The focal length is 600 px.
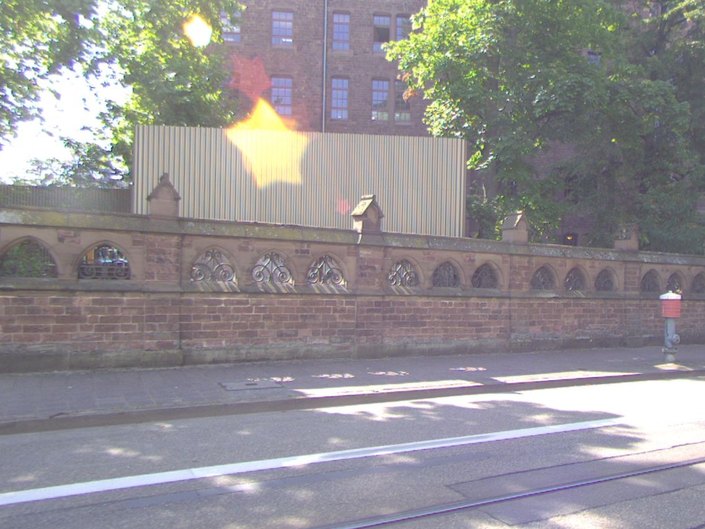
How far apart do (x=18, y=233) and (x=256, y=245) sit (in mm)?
3327

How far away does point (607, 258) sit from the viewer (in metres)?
13.7

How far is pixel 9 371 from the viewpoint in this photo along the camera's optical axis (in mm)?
8442

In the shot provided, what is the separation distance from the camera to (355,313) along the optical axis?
10794mm

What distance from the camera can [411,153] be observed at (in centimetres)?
1373

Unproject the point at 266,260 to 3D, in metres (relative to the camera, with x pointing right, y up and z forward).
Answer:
(-1.69, 0.07, 12.23)

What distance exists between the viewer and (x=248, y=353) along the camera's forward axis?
1005 centimetres

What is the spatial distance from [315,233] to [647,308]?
8.86 metres

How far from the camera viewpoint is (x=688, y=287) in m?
15.1

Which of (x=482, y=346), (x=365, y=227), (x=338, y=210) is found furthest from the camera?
(x=338, y=210)

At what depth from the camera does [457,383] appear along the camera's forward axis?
882 cm

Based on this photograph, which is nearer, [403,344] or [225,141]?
[403,344]

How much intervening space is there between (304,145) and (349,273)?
406 cm

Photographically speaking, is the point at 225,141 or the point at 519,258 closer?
the point at 519,258

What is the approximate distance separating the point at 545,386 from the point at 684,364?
13.3 ft

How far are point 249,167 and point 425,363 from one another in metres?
6.13

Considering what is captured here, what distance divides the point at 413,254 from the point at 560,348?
3846mm

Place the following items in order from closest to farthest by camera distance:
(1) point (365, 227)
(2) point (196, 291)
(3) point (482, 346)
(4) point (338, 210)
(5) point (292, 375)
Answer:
(5) point (292, 375) < (2) point (196, 291) < (1) point (365, 227) < (3) point (482, 346) < (4) point (338, 210)

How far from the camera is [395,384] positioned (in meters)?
8.44

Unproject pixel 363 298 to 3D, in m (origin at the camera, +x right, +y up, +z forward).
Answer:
(0.20, -0.58, 10.90)

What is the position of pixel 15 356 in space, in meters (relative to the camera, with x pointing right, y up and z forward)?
(-4.62, -1.22, 8.69)

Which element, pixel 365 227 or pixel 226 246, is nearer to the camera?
pixel 226 246

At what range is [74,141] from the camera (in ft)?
59.7
